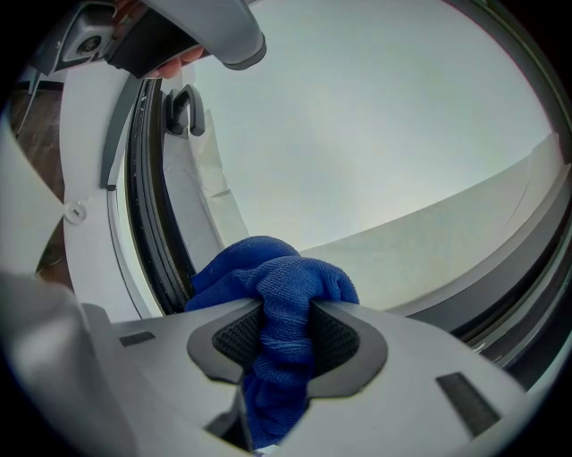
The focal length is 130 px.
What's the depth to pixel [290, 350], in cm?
7.5 cm

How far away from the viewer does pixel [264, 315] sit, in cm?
8.8 cm

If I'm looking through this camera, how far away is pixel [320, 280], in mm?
99 mm

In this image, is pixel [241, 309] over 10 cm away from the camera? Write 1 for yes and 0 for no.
0

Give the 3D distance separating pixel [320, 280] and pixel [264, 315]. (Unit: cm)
4.9 cm

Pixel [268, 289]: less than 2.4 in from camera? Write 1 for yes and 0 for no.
0

